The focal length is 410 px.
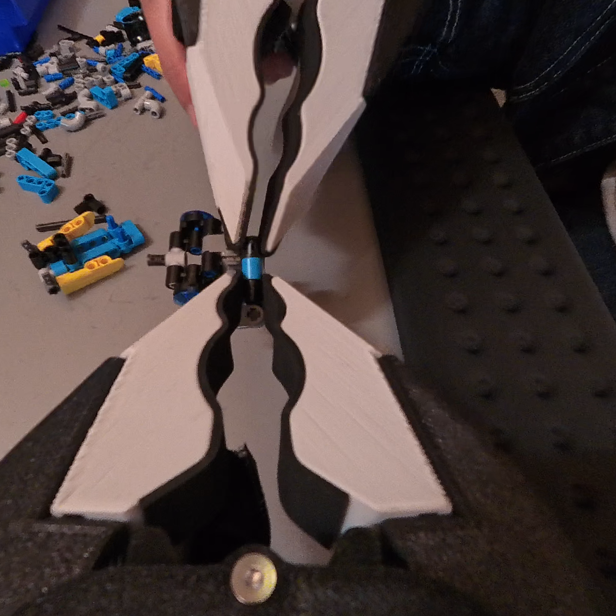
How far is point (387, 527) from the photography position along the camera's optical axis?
63mm

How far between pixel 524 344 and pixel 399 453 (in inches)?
5.95

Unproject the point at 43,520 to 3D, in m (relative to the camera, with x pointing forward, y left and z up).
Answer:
(0.056, 0.040, -0.032)

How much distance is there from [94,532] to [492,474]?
0.064 meters

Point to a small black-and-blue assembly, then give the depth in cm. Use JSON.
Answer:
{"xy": [193, 260], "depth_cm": 16.6}

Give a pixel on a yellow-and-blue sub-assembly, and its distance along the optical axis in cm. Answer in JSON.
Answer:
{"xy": [83, 249], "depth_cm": 23.7}

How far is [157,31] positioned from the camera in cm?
15.8

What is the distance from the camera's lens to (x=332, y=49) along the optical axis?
142 millimetres

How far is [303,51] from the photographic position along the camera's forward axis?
0.498ft

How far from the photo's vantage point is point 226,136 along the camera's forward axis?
13.2cm

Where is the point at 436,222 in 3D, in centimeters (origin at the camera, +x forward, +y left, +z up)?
(24.1, -6.9, 4.8)

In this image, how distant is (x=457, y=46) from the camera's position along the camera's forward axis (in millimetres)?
284

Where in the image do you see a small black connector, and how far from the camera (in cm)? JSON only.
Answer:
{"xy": [253, 310], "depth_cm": 14.8}

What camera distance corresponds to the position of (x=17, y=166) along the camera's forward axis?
287 mm

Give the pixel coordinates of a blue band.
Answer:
(250,265)

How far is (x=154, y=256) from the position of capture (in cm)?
17.8
